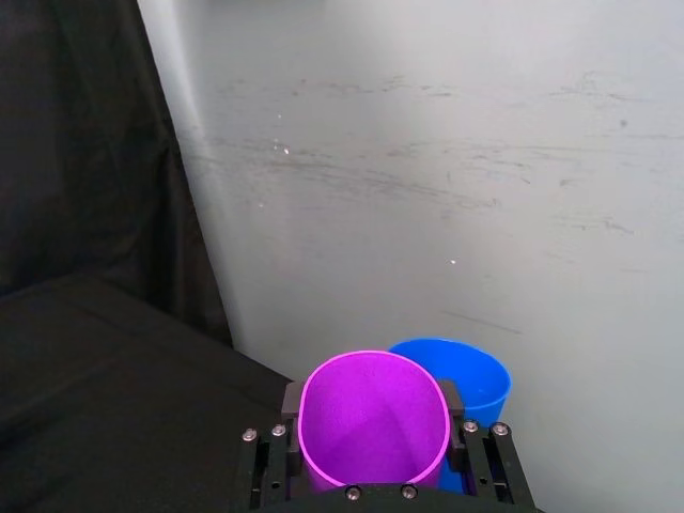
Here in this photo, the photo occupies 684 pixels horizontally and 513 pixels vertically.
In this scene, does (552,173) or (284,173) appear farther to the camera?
(284,173)

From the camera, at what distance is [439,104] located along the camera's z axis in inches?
21.61

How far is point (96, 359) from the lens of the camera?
52.0 centimetres

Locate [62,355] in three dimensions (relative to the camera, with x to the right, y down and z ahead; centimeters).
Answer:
(-35.4, 12.5, 52.9)

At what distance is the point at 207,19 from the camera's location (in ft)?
2.416

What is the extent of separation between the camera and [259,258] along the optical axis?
0.906 m

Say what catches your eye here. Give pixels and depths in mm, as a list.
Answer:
- purple cup (375, 422): 170 mm

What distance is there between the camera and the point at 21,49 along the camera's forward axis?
0.614m

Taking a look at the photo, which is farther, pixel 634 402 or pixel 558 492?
pixel 558 492

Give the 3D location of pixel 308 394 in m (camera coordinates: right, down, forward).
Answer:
(-0.012, 0.050, 0.152)

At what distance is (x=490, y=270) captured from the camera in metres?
0.594

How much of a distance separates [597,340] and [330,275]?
44.0cm

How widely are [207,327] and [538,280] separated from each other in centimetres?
69.3

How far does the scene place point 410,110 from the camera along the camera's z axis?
575 millimetres

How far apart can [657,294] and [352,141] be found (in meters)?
0.447

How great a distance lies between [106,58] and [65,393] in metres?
0.540

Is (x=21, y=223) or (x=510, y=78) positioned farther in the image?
(x=21, y=223)

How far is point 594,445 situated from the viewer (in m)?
0.599
